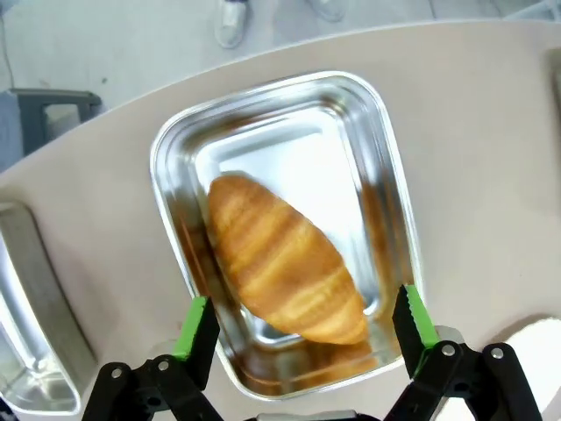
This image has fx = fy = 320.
Prompt: How far does the camera sit from point (510, 96), in centimeters? Number only.
Response: 20.7

Prompt: How far does the camera sit from point (107, 202), in centimeters? Number only.
Response: 20.9

Prompt: How far does the camera sit from point (554, 203), in centimeters? Number only.
Response: 22.7

Prompt: How far does the camera sit from point (372, 247), in centimeters? Number only.
Response: 22.0

Prompt: How far does the camera sit from point (378, 180), in centimeters? Number only.
Response: 18.9

Prompt: How far does the camera sit from point (178, 330), in centimeters? Number only.
Response: 23.0

Prompt: How far into the scene is point (221, 111), counting from the camera, in centimeters? Number only.
Response: 16.1

